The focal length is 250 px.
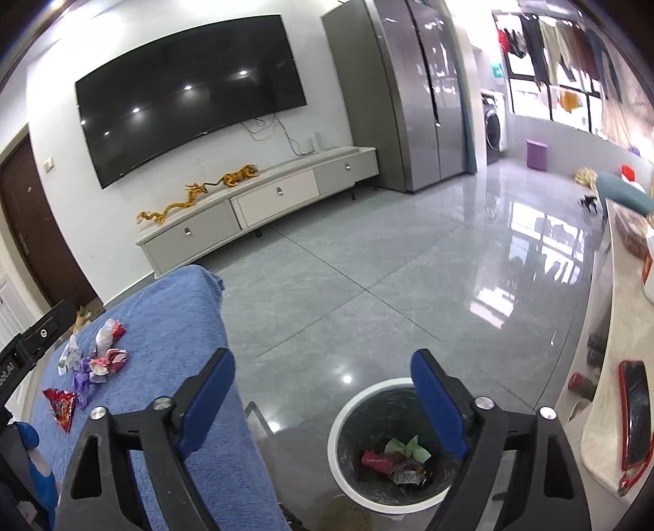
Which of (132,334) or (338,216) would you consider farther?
(338,216)

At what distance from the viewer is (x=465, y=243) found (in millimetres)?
1162

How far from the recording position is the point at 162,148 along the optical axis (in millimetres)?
1177

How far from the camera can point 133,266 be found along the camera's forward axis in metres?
1.425

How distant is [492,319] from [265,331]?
88.0 centimetres

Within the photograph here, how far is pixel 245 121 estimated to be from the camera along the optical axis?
144.0cm

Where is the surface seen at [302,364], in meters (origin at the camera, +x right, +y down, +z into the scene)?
(-0.070, 0.270, 0.815)

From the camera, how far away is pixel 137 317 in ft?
1.310

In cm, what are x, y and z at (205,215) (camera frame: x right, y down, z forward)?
(-70.6, -41.4, 135.4)

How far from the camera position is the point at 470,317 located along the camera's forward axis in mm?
797

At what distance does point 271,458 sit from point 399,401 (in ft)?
1.335

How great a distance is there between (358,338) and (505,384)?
52.8 cm

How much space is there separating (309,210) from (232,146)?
2.548 ft

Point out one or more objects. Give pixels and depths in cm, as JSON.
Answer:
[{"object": "bin", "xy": [348, 413], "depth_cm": 39.3}]

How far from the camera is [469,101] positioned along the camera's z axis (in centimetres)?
156.4

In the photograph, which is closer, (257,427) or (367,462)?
(367,462)

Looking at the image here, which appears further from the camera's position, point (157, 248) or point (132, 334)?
point (157, 248)

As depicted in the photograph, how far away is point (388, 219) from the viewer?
1.523 m
